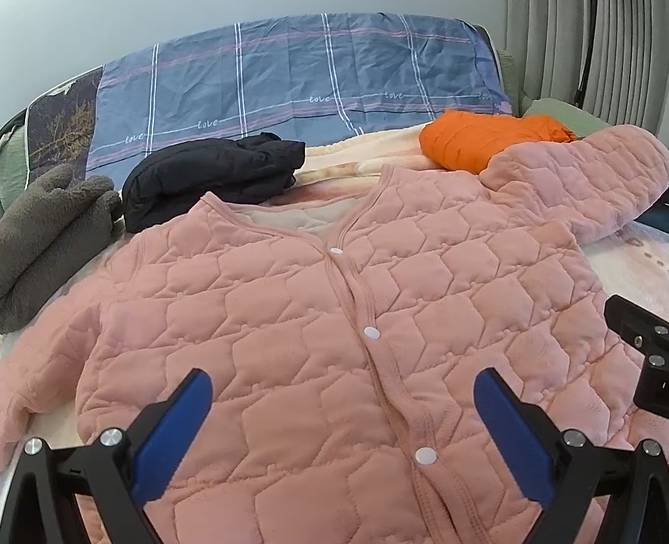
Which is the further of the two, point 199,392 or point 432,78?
point 432,78

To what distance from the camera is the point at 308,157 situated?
69.1 cm

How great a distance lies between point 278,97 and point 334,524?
105.5cm

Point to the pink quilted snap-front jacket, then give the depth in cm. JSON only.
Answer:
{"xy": [341, 324], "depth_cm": 24.0}

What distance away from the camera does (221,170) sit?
359mm

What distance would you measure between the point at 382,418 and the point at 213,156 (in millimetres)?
343

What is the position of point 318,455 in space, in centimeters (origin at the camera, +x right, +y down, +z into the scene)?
(-1.0, 10.3, 15.9)

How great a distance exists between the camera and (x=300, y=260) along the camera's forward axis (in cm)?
30.1

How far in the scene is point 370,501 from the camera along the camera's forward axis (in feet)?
0.437

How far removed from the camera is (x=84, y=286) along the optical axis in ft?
0.952

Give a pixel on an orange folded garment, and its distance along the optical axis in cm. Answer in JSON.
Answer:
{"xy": [488, 141], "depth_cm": 40.8}

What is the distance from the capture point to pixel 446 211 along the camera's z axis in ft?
1.078

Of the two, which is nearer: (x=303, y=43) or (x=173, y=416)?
(x=173, y=416)

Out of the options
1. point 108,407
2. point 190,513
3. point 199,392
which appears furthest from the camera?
point 108,407

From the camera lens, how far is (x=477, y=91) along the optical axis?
38.00 inches

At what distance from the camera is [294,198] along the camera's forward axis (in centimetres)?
40.7

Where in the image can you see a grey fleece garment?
(38, 245)

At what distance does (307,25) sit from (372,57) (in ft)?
0.853

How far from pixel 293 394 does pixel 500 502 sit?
142 mm

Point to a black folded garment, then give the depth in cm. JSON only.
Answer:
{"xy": [216, 177], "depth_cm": 35.9}

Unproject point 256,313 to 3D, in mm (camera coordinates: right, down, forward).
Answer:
(-63, 33, 252)
